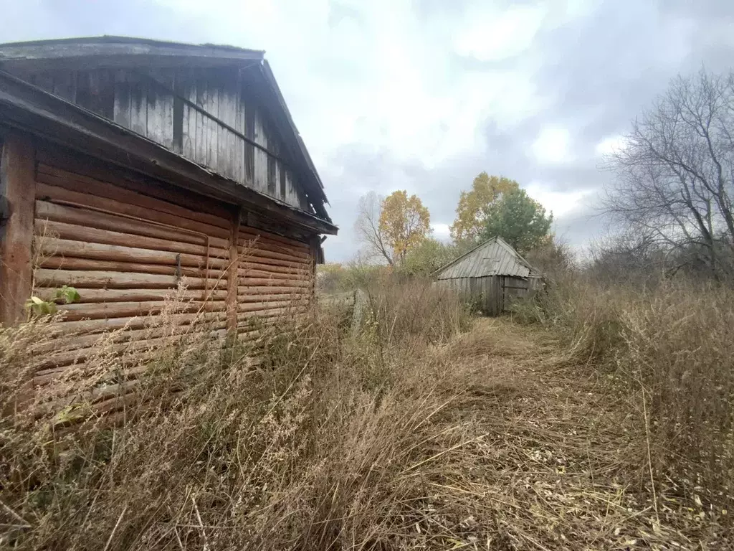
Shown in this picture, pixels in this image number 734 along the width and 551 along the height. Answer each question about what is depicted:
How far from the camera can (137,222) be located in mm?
3600

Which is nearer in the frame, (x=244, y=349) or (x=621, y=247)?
(x=244, y=349)

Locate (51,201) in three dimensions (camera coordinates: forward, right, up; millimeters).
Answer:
(2854, -2798, 651)

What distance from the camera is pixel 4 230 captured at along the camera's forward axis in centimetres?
252

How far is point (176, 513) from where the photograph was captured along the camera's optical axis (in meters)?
1.79

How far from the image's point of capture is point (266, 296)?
5.89 metres

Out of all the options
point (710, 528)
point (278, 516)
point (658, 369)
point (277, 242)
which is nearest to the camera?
point (278, 516)

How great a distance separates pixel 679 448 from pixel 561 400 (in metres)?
1.92

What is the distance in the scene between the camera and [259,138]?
233 inches

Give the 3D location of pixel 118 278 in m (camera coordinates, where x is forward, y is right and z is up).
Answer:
(3.40, -2.62, -0.03)

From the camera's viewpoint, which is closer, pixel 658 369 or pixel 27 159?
pixel 27 159

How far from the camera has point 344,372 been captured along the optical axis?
361 centimetres

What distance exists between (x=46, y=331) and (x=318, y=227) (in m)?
5.16

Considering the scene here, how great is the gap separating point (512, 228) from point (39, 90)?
1001 inches

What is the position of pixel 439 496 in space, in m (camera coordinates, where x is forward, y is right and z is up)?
(2.53, 0.57, -1.74)

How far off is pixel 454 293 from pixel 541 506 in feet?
26.3

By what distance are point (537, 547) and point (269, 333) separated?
3.58 metres

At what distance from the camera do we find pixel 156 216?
3.81 metres

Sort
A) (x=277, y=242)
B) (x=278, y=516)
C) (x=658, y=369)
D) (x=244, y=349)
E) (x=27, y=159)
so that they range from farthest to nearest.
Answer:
(x=277, y=242) > (x=244, y=349) > (x=658, y=369) > (x=27, y=159) > (x=278, y=516)

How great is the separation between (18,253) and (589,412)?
628 cm

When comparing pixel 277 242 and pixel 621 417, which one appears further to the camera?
pixel 277 242

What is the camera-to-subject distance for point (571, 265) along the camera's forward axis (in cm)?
1457

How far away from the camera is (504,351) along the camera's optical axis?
735cm
